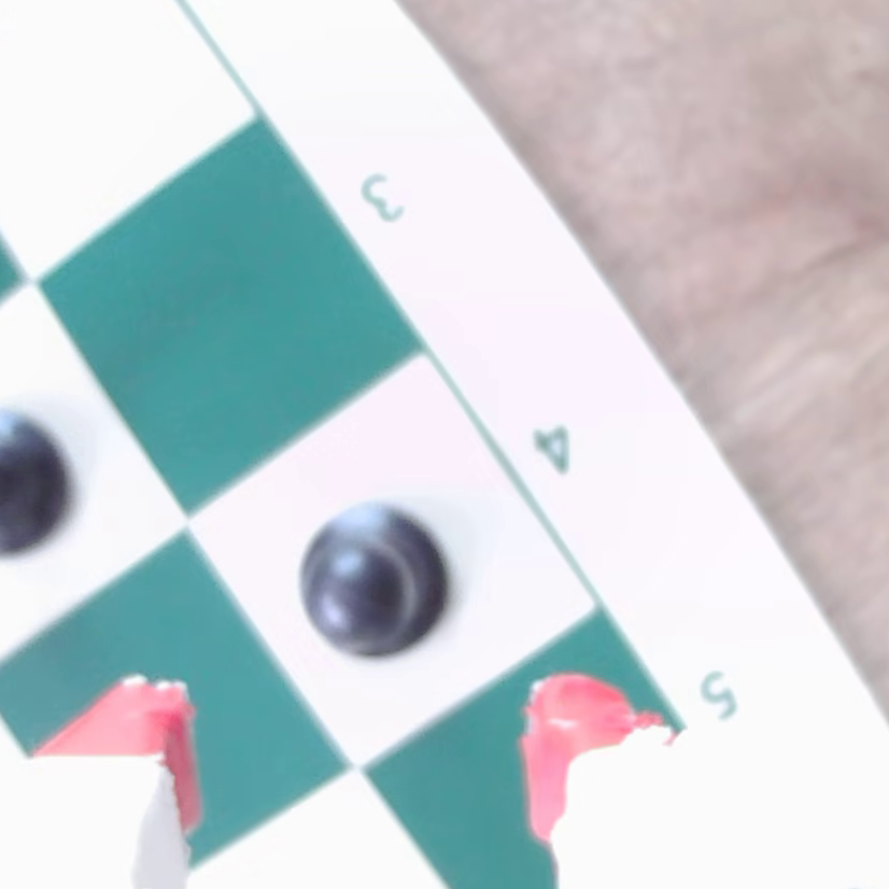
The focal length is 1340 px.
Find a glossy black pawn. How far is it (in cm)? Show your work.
Pixel: (371, 560)
Endpoints: (321, 633), (425, 530)
Apparent size = √((425 − 321)² + (633 − 530)²) = 146 px
Actual size ≈ 1.7 cm
Depth = focal length × actual size / apparent size = 1340 × 1.7 / 146 = 15.6 cm
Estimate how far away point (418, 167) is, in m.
0.163
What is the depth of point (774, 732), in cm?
16.2
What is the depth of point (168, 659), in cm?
16.6
